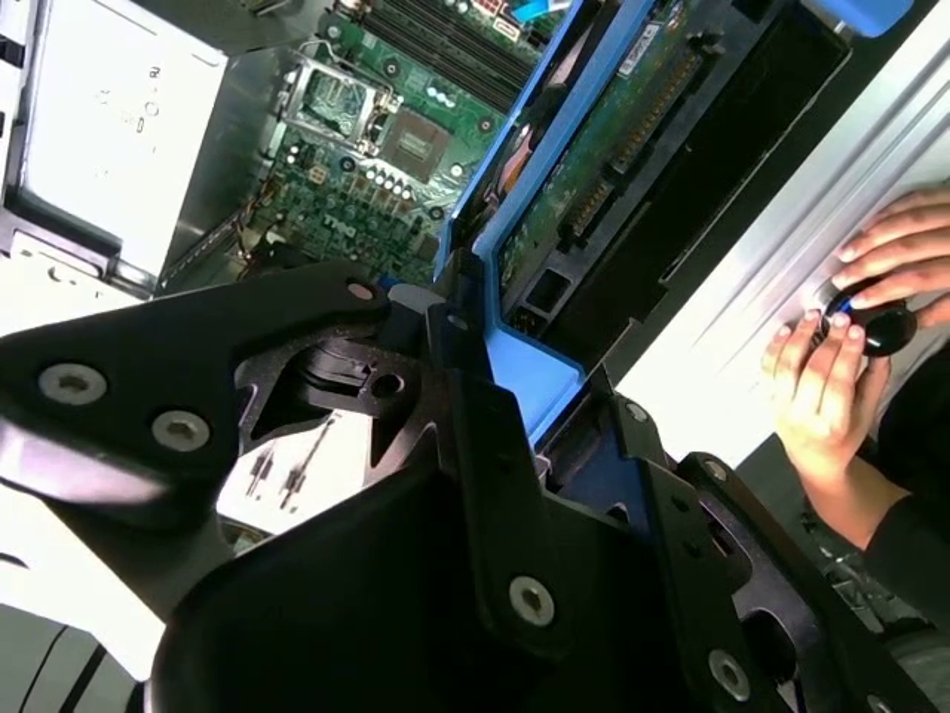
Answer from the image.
the processor chip at (417,141) width across:
4cm.
